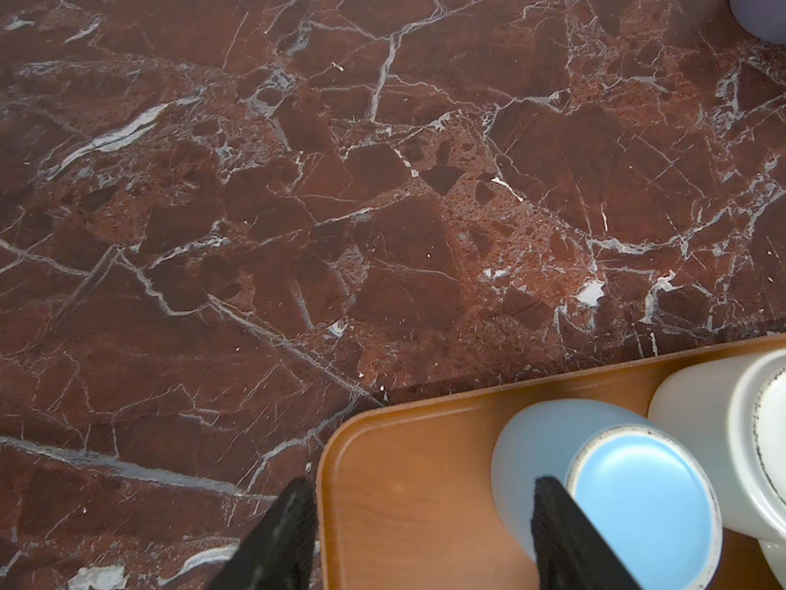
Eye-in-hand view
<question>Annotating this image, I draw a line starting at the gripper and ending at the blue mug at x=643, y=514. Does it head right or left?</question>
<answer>right</answer>
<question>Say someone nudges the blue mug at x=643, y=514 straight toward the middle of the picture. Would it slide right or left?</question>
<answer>left</answer>
